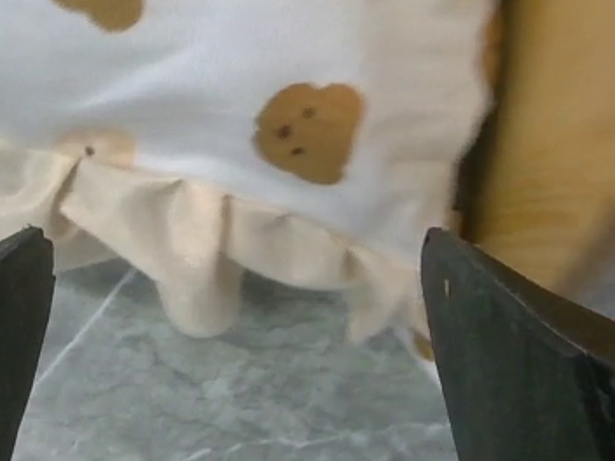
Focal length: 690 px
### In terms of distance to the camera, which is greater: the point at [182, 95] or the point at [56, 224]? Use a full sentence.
From the camera's viewpoint, the farther of the point at [182, 95] and the point at [56, 224] is the point at [56, 224].

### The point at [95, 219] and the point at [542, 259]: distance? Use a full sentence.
In the real scene, the point at [95, 219] and the point at [542, 259] are separated by 0.15m, point to point.

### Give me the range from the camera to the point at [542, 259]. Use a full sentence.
Seen from the camera, the point at [542, 259] lies at a depth of 0.20m.

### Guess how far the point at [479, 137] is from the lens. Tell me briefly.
The point at [479, 137] sits 0.23m from the camera.

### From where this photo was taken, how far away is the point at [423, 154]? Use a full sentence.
From the viewpoint of this photo, the point at [423, 154] is 0.22m away.

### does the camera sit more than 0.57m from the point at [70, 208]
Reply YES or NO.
NO

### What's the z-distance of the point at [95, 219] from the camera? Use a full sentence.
The range from the camera to the point at [95, 219] is 0.24m.

